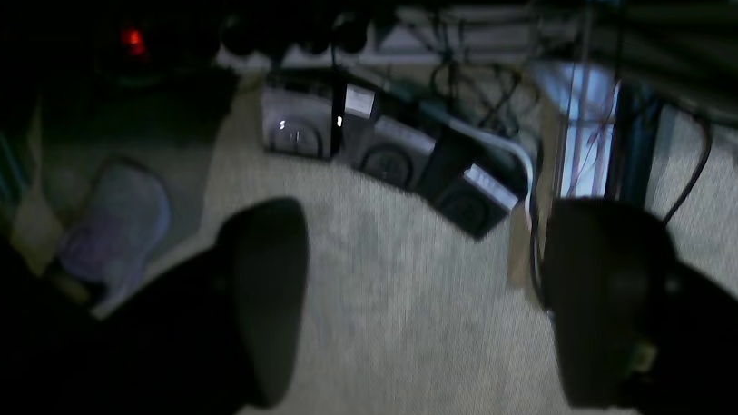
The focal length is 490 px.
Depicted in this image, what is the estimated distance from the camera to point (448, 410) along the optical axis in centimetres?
37.0

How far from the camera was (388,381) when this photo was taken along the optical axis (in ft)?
1.22

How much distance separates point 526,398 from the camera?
35.3 cm

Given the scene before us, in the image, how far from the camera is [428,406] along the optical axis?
1.220ft

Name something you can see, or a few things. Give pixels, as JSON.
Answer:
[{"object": "boxes", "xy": [392, 156]}]

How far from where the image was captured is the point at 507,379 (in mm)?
350

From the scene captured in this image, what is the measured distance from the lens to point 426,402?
37.1cm
